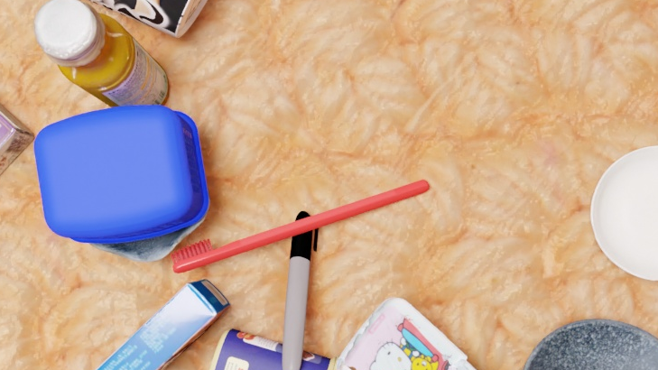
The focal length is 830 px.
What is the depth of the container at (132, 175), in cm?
59.5
